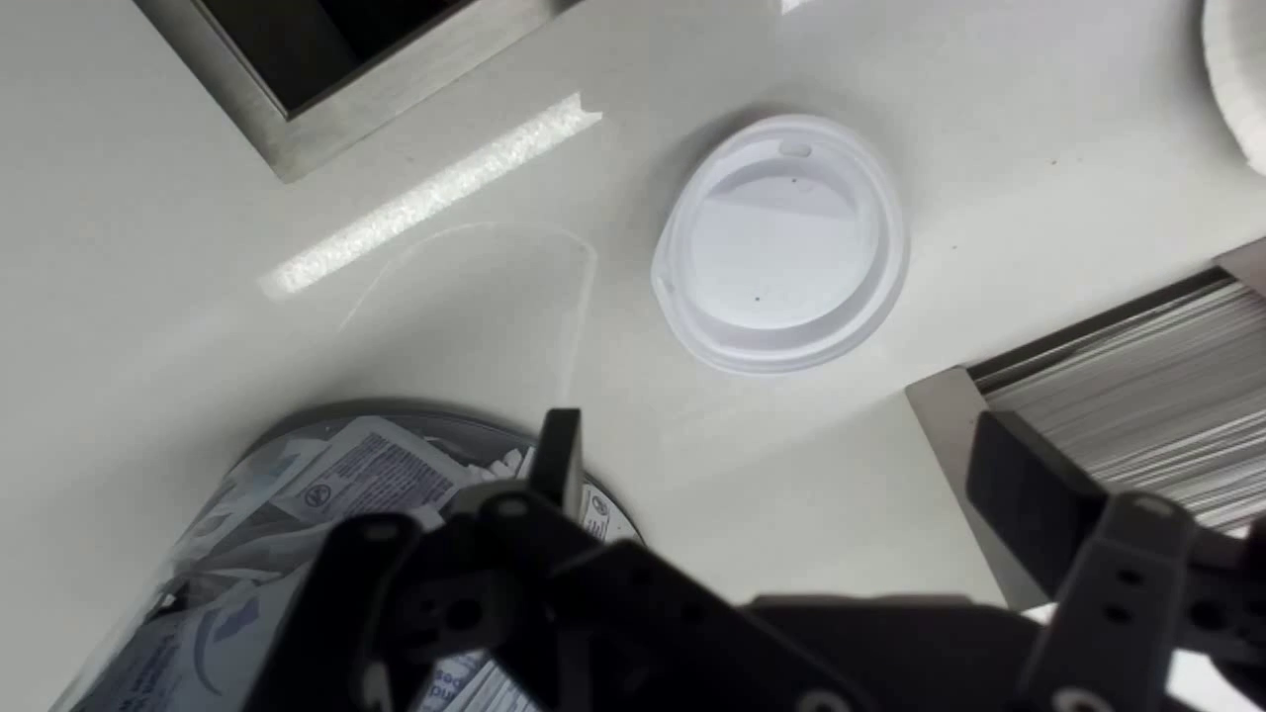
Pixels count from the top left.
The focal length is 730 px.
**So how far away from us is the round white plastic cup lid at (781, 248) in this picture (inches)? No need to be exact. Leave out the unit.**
10

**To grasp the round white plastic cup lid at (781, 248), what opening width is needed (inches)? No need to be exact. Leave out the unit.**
4

